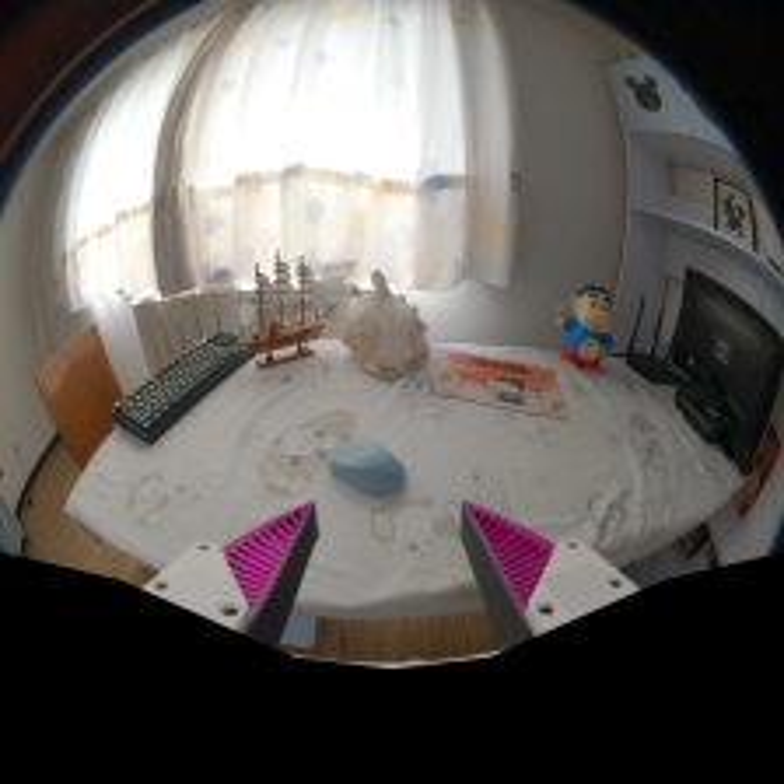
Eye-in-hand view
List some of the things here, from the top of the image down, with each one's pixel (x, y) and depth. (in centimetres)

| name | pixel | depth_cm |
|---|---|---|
| wooden model ship | [288, 313] | 57.8 |
| white radiator | [169, 327] | 84.0 |
| large white seashell | [386, 330] | 56.8 |
| cartoon boy figurine | [586, 348] | 63.7 |
| red paper booklet | [533, 390] | 58.0 |
| black keyboard | [148, 411] | 38.0 |
| light blue computer mouse | [365, 467] | 35.7 |

